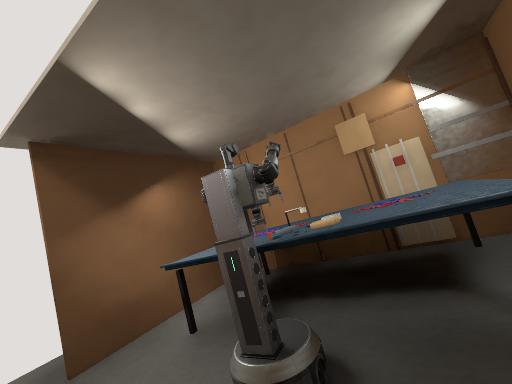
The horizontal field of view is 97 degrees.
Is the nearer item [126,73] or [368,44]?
[126,73]

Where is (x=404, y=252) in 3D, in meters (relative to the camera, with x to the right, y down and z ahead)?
(2.010, 0.819, 3.100)

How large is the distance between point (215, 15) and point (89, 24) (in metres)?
0.790

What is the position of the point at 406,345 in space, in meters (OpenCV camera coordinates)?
(0.909, 0.927, 1.383)

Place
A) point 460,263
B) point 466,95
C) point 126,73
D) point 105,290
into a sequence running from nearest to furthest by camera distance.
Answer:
point 126,73, point 460,263, point 105,290, point 466,95

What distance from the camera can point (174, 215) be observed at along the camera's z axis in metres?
3.688

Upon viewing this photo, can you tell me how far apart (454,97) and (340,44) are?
1813mm

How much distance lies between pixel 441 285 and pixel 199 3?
285.3 cm

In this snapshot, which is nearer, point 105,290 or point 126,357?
point 126,357

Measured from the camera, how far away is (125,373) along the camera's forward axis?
6.506 ft

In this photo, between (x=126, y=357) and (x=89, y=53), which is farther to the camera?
(x=126, y=357)

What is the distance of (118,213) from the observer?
9.705ft

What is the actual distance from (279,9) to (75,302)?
3.253 m

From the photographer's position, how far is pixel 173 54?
1817mm

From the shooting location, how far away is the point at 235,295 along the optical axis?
130.0 centimetres

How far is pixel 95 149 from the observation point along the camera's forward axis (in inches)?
116.22

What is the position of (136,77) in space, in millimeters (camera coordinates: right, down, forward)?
(-1016, -974, 1948)

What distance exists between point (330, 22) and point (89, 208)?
3.154 m

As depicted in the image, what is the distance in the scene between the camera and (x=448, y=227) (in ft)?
9.762

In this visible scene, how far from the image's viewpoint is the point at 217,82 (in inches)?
91.16

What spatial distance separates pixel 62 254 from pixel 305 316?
2.513 meters

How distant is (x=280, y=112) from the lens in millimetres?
3426

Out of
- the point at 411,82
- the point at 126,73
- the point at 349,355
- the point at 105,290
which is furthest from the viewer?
the point at 411,82
